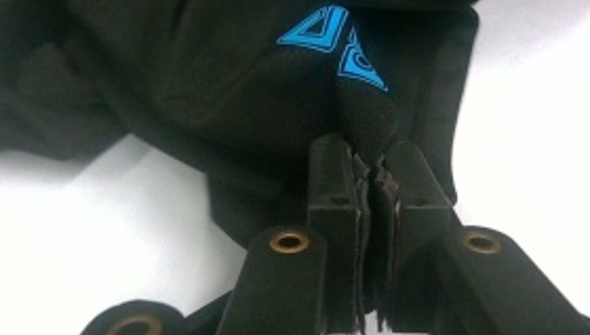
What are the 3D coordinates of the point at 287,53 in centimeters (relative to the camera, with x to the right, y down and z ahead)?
(-0.2, -3.3, 13.1)

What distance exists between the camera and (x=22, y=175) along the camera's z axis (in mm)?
177

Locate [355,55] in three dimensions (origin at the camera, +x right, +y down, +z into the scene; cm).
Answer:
(1.8, -3.3, 13.3)

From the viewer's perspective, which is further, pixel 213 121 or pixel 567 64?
pixel 567 64

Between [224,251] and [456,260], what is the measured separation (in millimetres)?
96

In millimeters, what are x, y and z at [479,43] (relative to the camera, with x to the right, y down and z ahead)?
(76, -51, 183)

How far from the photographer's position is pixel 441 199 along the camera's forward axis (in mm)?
81

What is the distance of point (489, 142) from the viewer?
16.2cm

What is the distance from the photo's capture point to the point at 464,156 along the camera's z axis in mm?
161

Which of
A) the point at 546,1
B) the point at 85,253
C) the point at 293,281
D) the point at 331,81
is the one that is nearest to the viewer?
the point at 293,281

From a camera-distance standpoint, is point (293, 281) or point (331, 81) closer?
point (293, 281)

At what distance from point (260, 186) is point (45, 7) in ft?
0.298

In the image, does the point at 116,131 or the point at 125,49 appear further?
the point at 116,131

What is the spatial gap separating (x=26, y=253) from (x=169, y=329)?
0.413ft

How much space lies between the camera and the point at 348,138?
12.4 cm

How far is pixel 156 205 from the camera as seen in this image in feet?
0.542

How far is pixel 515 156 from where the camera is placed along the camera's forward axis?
0.520ft

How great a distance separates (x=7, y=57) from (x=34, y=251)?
6.7 cm

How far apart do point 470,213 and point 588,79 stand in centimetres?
7.6

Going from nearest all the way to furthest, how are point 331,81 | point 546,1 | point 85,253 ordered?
point 331,81, point 85,253, point 546,1

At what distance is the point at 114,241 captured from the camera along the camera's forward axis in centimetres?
16.1

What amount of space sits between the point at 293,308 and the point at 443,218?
3.2 cm

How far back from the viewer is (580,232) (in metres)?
0.144
